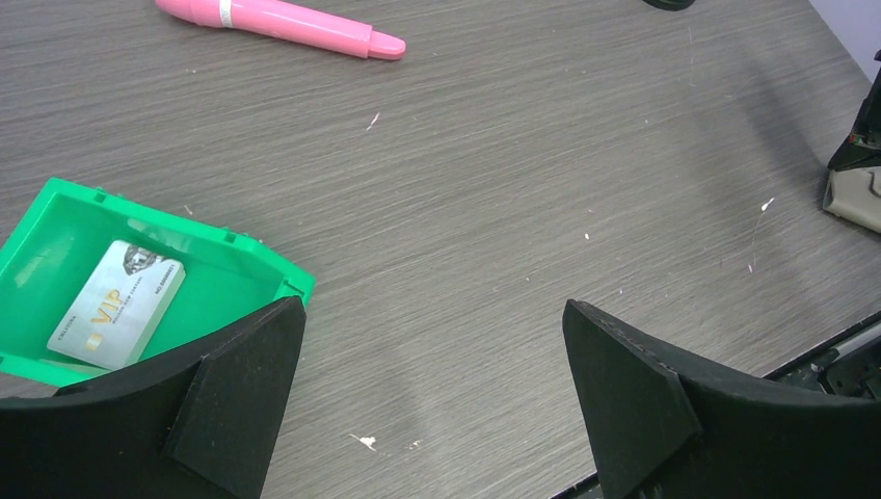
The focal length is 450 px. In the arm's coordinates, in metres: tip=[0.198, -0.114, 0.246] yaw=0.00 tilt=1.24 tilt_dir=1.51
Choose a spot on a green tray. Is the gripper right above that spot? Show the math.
Green tray: pixel (78, 217)
Spot straight below the gripper: (384, 373)
Offset right in the image ≈ -0.224 m
Offset up in the image ≈ 0.098 m
Image right, in the arm's axes = (cos(yaw), sin(yaw)) = (cos(0.00), sin(0.00)) = (1.000, 0.000)
Image up, in the arm's axes = (-sin(yaw), cos(yaw)) = (0.000, 1.000)
Move = offset right × image right + offset up × image up = -0.224 × (1.000, 0.000) + 0.098 × (0.000, 1.000) = (-0.224, 0.098) m
Target = tip + move = (0.198, -0.114) + (-0.224, 0.098) = (-0.026, -0.016) m
Length of the move = √((-0.224)² + 0.098²) = 0.244 m
Lined up (within 0.02 m)? 0.244 ≥ 0.02, so no
